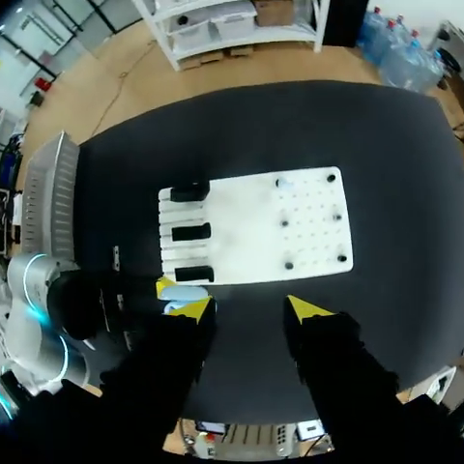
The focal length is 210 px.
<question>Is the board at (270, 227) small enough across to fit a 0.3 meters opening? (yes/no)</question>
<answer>yes</answer>
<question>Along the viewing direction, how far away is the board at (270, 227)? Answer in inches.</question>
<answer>11.6 inches</answer>
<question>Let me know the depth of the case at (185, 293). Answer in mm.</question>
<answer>174 millimeters</answer>
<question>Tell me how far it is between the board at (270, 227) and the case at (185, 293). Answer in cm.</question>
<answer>16.0 centimeters</answer>
